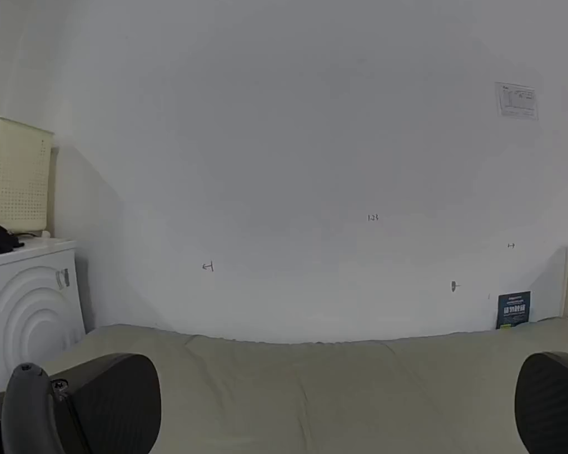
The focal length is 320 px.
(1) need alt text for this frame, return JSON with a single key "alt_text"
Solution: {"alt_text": "Wide view of a plain pale wall with small marks and a posted sheet of paper, a greenish-grey cloth-covered surface below, a white appliance at left and dark gripper parts at the bottom corners"}
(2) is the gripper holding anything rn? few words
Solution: no, nothing between the jaws
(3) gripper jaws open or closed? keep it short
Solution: wide open
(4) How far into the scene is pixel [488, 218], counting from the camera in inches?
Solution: It's roughly 43.0 inches from the lens.
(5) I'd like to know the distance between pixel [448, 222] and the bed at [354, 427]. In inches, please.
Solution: They're about 33.1 inches apart.
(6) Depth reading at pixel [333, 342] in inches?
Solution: Close to 44.3 inches.
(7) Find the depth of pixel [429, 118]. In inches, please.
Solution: Maybe 43.0 inches.
